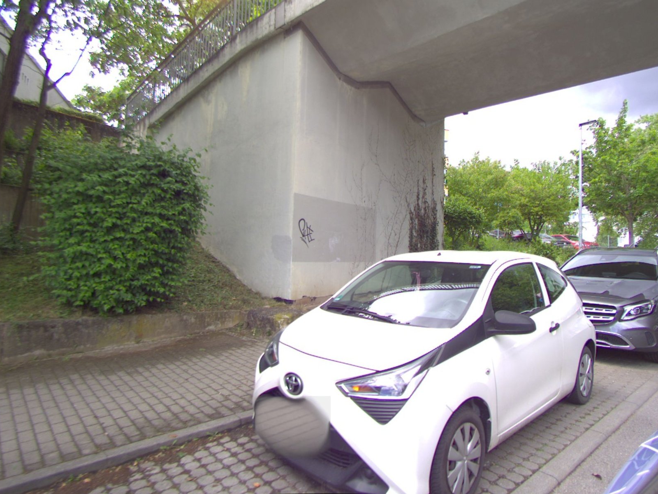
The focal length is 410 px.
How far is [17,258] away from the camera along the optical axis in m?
6.73

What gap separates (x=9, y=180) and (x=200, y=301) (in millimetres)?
5562

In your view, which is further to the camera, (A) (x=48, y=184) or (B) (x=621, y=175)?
(B) (x=621, y=175)

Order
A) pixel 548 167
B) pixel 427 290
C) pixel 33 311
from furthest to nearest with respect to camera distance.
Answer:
pixel 548 167
pixel 33 311
pixel 427 290

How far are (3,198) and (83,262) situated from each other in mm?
4776

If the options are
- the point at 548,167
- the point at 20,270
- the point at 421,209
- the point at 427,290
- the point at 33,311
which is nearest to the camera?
the point at 427,290

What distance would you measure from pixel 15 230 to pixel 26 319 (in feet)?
15.5

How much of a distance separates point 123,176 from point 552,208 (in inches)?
682

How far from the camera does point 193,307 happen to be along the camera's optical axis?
649cm

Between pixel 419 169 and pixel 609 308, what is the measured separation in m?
5.89

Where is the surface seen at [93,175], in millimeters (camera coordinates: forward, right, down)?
(5184, -2999, -875)

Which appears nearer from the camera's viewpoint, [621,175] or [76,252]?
[76,252]

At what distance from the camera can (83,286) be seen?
17.3ft

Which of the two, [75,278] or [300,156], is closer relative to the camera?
[75,278]

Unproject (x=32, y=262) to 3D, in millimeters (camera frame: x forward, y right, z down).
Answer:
(6564, -4786, 234)

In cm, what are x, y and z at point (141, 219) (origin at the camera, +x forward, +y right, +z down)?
(545, -251, -36)

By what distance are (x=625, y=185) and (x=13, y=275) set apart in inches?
1248

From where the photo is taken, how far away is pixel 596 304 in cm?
539

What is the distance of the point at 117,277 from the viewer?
5430mm

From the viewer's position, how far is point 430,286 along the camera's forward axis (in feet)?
15.3

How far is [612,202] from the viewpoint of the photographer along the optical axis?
25.1m

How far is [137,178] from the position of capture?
5.53m

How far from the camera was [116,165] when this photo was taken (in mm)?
5541
